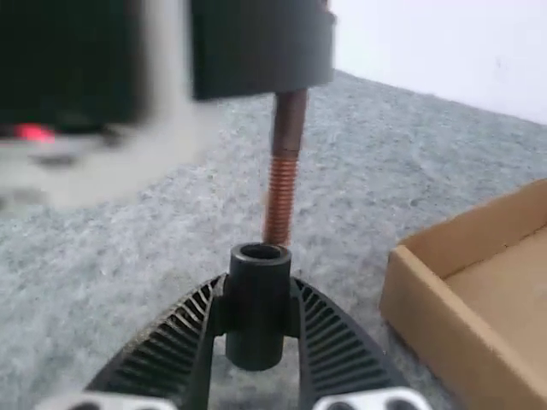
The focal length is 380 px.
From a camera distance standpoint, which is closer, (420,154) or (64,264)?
(64,264)

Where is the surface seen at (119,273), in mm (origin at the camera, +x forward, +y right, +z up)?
(197, -83, -35)

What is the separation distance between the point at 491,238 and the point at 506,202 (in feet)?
0.068

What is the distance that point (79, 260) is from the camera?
0.203m

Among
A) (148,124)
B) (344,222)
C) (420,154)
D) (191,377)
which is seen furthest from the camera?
(420,154)

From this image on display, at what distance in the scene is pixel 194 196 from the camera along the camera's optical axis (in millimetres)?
249

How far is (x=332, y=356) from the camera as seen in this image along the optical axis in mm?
87

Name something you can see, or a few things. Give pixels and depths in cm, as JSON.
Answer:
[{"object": "black sleeve", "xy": [257, 299], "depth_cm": 11.2}]

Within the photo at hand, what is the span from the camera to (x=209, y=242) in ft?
0.707

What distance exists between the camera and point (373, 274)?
0.198m

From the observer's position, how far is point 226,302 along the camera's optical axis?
116 millimetres

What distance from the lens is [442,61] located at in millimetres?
356

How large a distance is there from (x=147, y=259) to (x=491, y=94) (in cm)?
32.2

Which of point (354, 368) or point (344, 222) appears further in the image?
point (344, 222)

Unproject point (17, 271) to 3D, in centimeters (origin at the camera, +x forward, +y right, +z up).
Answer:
(19.7, -13.5, -3.4)

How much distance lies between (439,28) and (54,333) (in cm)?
36.5

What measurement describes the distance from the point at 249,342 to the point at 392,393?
0.173 feet

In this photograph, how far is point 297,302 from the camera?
4.44 inches
